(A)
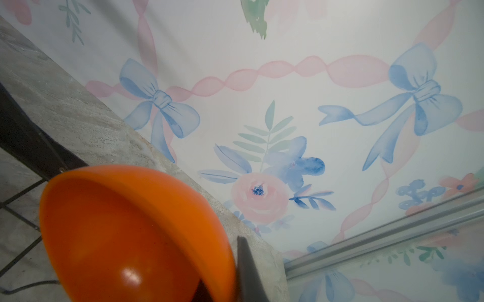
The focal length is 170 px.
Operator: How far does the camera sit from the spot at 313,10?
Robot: 0.219 m
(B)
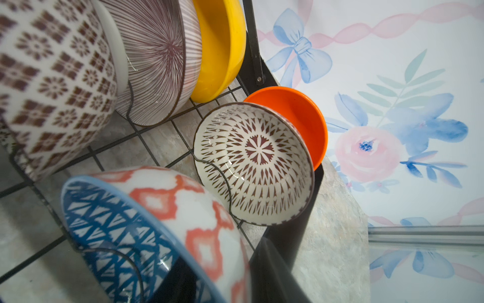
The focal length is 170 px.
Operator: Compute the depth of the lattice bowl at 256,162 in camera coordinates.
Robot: 0.189 m
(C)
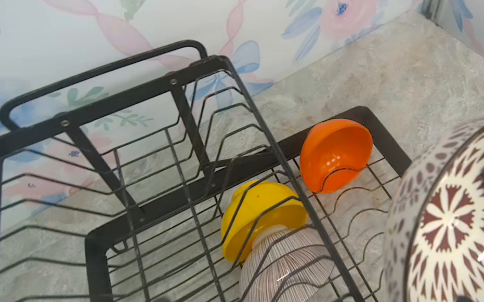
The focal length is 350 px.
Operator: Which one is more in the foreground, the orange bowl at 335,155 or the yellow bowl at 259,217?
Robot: the yellow bowl
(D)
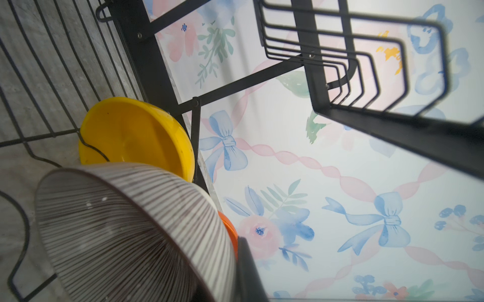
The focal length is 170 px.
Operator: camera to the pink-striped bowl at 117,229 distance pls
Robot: 0.115 m
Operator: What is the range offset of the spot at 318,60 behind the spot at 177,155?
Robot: 0.040 m
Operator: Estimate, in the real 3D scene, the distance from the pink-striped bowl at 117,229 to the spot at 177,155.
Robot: 0.062 m
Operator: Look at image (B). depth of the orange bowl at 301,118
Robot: 0.196 m
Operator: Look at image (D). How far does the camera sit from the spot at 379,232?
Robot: 0.400 m
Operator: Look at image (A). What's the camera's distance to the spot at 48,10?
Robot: 0.237 m
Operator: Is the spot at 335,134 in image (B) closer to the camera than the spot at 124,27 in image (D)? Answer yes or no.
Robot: no
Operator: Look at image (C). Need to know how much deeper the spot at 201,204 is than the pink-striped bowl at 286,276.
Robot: 0.090 m
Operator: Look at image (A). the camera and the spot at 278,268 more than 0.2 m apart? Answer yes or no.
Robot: yes
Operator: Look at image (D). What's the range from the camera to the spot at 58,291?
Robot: 0.134 m
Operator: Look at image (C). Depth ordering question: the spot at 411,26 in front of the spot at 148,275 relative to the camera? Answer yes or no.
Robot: no
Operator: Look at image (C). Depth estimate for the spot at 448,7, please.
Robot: 0.692 m
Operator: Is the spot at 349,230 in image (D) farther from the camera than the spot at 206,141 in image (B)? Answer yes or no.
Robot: yes
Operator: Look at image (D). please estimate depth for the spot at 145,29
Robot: 0.214 m
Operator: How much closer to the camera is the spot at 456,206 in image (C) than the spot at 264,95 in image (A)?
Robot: 0.109 m
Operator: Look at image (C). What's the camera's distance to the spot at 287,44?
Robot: 0.615 m
